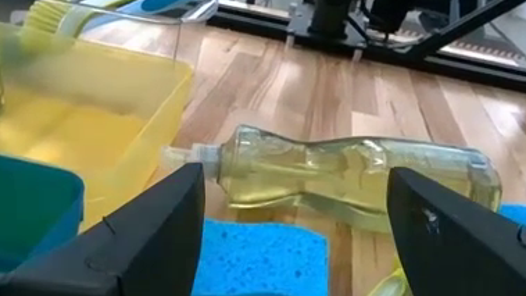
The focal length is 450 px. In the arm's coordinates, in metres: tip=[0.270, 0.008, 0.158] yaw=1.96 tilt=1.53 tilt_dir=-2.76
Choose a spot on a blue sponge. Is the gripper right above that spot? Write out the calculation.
Blue sponge: pixel (261, 268)
Going straight down, the gripper lands: below the picture
Error right in the picture ≈ 0.015 m
Error up in the picture ≈ 0.139 m
Picture right, in the arm's axes = (cos(yaw), sin(yaw)) = (cos(1.96), sin(1.96)) = (-0.379, 0.925)
Picture up, in the arm's axes = (-sin(yaw), cos(yaw)) = (-0.925, -0.379)
Move = error right × picture right + error up × picture up = 0.015 × (-0.379, 0.925) + 0.139 × (-0.925, -0.379) = (-0.134, -0.039) m
Goal = tip + move = (0.270, 0.008) + (-0.134, -0.039) = (0.136, -0.031) m
Length of the move = √((-0.134)² + (-0.039)²) = 0.140 m
Lined up (within 0.02 m)? 0.140 ≥ 0.02, so no
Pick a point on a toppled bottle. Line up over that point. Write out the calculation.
Toppled bottle: pixel (351, 170)
Going straight down, the gripper lands: below the picture
Error right in the picture ≈ 0.079 m
Error up in the picture ≈ 0.216 m
Picture right, in the arm's axes = (cos(yaw), sin(yaw)) = (cos(1.96), sin(1.96)) = (-0.379, 0.925)
Picture up, in the arm's axes = (-sin(yaw), cos(yaw)) = (-0.925, -0.379)
Move = error right × picture right + error up × picture up = 0.079 × (-0.379, 0.925) + 0.216 × (-0.925, -0.379) = (-0.230, -0.009) m
Goal = tip + move = (0.270, 0.008) + (-0.230, -0.009) = (0.040, -0.001) m
Length of the move = √((-0.230)² + (-0.009)²) = 0.230 m
Already lined up (within 0.02 m)? 0.230 ≥ 0.02, so no
